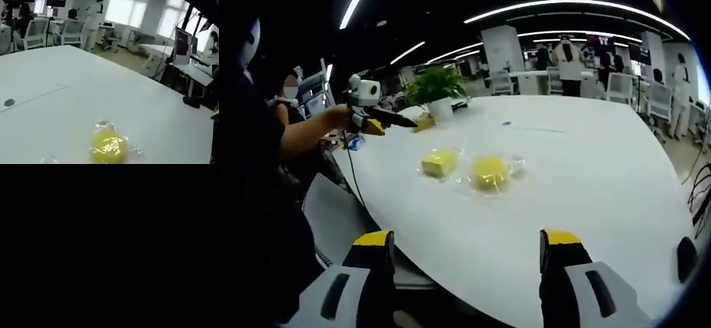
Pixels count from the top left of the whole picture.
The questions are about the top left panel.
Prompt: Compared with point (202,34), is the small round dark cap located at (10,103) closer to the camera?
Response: Yes

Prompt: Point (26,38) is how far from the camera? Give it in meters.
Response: 2.160 meters

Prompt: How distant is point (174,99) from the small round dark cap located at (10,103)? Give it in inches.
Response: 27.0 inches

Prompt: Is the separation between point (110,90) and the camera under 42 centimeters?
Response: No

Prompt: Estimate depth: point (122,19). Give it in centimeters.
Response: 508.2 centimeters

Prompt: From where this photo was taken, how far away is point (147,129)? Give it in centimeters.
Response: 41.7 centimeters

